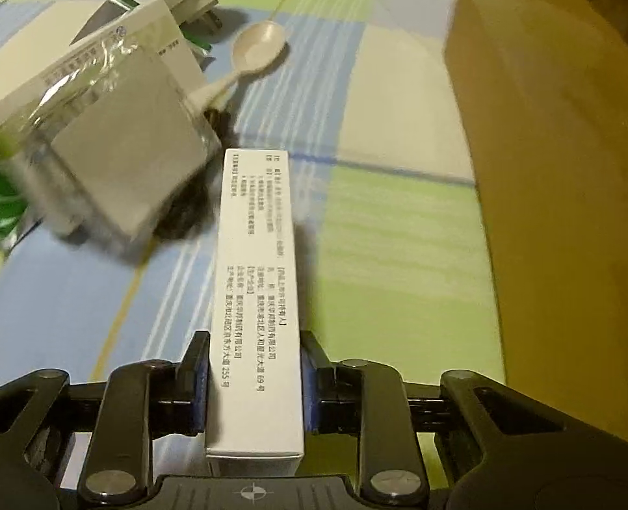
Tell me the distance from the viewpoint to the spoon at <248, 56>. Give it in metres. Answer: 0.315
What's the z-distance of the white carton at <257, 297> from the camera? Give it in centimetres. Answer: 13.4
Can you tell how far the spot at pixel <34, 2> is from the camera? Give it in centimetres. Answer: 37.1
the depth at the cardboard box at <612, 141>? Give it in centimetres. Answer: 12.4
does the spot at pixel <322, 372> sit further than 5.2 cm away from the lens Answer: Yep.
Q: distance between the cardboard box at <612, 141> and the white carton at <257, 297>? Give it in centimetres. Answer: 11.5
